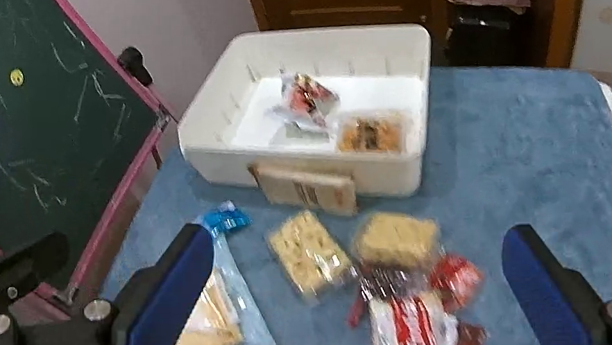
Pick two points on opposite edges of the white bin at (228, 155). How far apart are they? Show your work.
Real span ≈ 33.5 cm
Edges: (193, 100), (426, 112)
Apparent span = √((426 - 193)² + (112 - 100)²) = 233 px
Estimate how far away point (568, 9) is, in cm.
87.2
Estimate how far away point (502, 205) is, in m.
0.427
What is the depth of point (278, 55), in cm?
63.7
